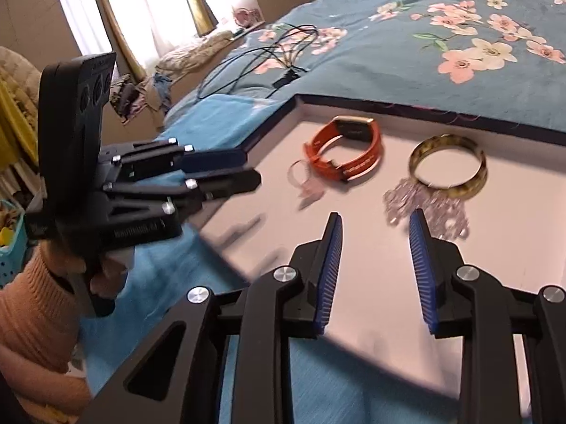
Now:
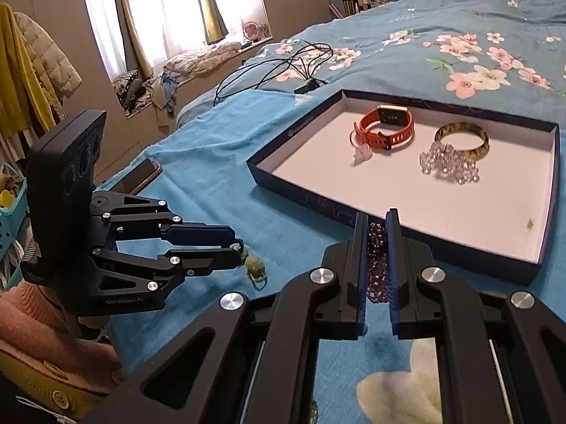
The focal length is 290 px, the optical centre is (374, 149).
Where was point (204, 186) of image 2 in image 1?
hidden
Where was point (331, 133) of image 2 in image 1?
[282, 155]
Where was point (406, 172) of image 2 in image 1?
[366, 222]
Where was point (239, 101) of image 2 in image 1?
[199, 113]
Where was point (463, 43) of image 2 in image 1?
[459, 11]
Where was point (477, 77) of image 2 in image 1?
[476, 54]
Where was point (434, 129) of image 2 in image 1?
[411, 145]
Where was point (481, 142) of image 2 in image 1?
[475, 167]
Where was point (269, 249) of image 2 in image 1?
hidden
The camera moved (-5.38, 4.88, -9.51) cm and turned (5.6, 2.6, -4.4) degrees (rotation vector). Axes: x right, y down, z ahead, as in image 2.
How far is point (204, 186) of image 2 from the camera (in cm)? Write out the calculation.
Match in image 1: hidden, so can't triangulate
Depth by eye ~ 32.4 cm
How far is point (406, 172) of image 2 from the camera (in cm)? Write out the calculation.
Match in image 1: (366, 222)
Lens distortion: small
Without the rotation = (366, 222) rotated by (-5.6, -2.6, 4.4) degrees = (345, 252)
Shift in y = 252 - 172 = 80 px
Pixels from centre = 252 - 149 = 103 px
Depth = (focal length * move down - pixels from centre * move ahead) / shift = (290 * 4.88 - 103 * (-9.51)) / 80 = (1415.2 - (-979.53)) / 80 = 2394.73 / 80 = 29.9 cm
